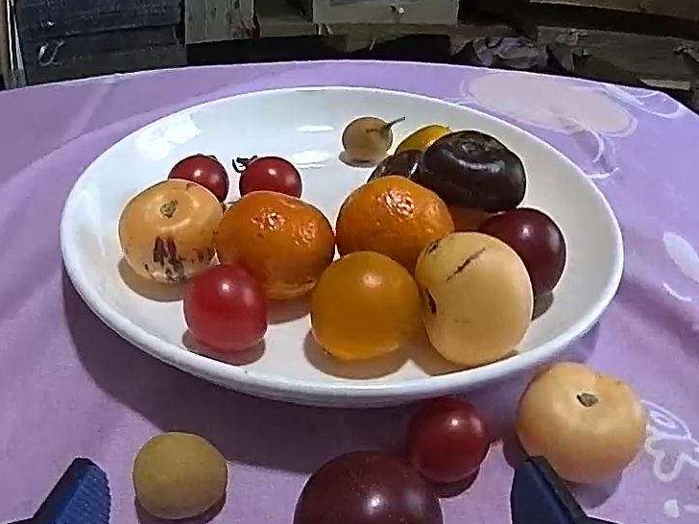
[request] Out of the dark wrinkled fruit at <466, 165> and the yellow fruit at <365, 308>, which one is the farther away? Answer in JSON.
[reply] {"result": "dark wrinkled fruit"}
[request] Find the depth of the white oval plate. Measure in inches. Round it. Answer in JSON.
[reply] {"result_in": 14}
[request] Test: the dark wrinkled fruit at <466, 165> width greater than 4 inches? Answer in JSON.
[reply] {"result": false}
